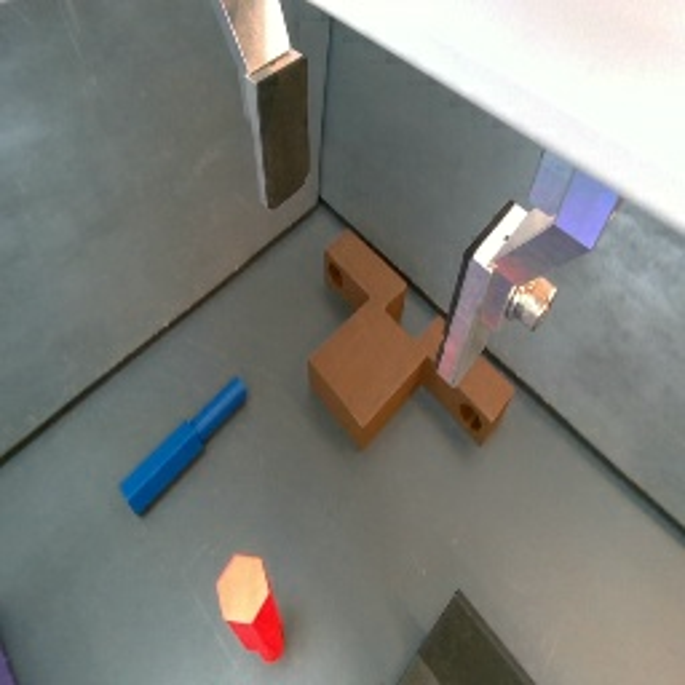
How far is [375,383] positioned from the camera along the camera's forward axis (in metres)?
0.310

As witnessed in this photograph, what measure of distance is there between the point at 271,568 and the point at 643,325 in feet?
0.956

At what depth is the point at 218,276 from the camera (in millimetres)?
385

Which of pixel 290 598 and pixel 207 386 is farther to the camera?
pixel 207 386

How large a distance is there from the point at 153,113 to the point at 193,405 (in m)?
0.187

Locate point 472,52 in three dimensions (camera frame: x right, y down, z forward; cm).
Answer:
(2.3, -3.6, 6.8)

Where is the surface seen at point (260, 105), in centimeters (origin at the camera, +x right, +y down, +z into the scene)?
(-2.7, -6.5, 15.1)

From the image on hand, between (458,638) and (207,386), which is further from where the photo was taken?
(207,386)

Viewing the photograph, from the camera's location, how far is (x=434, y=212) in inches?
14.90

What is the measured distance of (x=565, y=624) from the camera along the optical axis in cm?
26.3

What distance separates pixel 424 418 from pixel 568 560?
121mm

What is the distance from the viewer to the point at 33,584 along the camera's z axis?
10.72 inches

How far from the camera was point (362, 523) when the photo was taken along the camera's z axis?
293 mm

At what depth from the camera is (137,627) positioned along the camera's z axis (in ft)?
0.856

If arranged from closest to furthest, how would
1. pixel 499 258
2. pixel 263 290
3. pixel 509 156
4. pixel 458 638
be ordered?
pixel 499 258 → pixel 458 638 → pixel 509 156 → pixel 263 290

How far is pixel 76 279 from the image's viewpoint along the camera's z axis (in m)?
0.325

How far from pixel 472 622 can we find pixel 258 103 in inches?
8.78

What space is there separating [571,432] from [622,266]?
100mm

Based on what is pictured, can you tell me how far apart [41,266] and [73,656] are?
0.676 feet

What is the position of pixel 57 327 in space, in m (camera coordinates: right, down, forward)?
(-0.213, -0.010, 0.320)

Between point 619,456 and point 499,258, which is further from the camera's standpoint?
point 619,456

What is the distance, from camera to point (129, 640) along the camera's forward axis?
0.845 feet

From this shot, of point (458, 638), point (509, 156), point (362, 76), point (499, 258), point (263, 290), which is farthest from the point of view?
point (362, 76)
